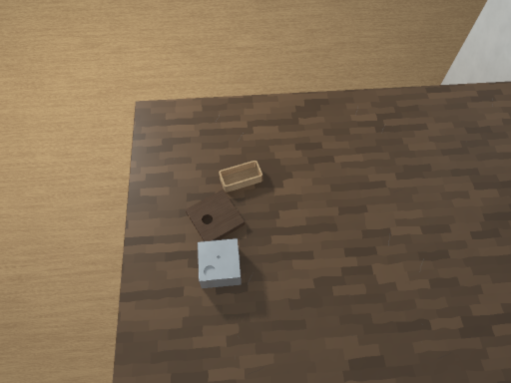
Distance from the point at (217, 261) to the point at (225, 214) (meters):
0.133
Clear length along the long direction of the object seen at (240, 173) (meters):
0.091
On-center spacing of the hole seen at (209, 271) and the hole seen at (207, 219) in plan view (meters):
0.137
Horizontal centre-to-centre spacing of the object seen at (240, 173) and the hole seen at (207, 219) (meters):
0.141
